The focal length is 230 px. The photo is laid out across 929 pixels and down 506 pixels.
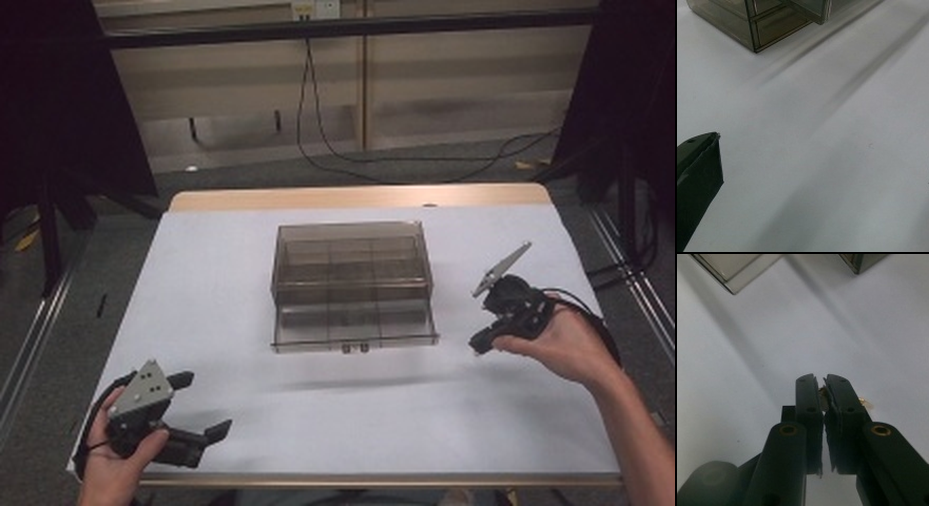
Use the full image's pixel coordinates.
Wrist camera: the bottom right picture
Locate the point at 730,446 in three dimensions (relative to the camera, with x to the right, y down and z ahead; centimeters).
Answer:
(-5.1, 4.6, 15.9)

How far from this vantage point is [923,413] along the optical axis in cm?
14.7

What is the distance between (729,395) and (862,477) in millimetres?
116

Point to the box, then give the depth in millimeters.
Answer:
(732, 271), 171 millimeters

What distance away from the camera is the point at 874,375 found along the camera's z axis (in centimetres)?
15.2

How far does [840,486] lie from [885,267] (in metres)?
0.151

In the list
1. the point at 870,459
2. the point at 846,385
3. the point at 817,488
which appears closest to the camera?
the point at 870,459

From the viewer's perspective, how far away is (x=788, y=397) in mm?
158

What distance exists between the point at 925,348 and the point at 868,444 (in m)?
0.111

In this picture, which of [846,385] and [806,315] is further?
[806,315]

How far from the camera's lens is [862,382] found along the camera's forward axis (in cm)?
15.3

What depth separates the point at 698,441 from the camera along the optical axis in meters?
0.162

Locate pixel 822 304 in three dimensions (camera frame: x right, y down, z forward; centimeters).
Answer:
(1.4, -5.3, 16.1)

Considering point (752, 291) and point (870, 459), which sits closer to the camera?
point (870, 459)

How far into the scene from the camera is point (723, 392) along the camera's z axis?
16.3 centimetres

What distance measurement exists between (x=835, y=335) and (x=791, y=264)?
6.3 centimetres

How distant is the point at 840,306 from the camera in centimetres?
15.9

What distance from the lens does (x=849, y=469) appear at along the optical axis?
80mm
